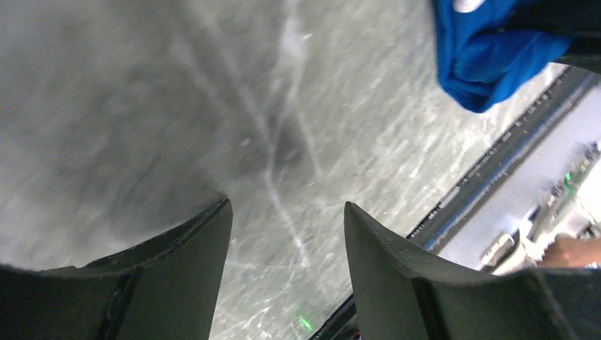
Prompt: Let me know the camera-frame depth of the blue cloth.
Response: Around 166 mm.

